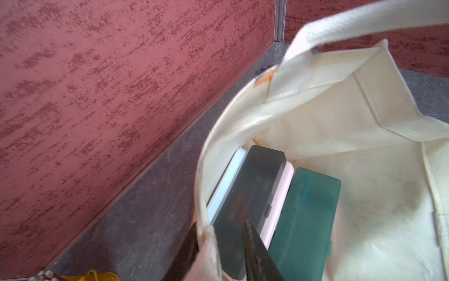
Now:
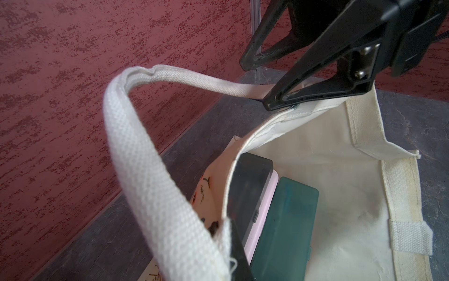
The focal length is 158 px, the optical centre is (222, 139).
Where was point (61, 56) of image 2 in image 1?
[75, 37]
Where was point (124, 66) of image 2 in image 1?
[140, 46]
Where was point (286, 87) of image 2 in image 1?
moved
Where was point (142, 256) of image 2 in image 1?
[163, 238]
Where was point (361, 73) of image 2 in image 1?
moved
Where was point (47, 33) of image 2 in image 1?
[58, 10]
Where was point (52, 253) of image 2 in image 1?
[82, 227]
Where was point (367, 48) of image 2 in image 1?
moved
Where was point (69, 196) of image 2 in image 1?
[93, 178]
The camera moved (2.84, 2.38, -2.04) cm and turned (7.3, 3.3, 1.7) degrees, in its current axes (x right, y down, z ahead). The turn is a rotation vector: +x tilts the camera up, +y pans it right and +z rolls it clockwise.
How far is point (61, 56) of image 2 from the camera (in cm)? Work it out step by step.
In image 1: (75, 37)
Lens distortion: small, but non-square pixels can throw off triangulation
Depth ≈ 30.9 cm
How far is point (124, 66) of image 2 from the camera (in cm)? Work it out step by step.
In image 1: (140, 46)
Lens distortion: small, but non-square pixels can throw off triangulation
Depth ≈ 39.9 cm
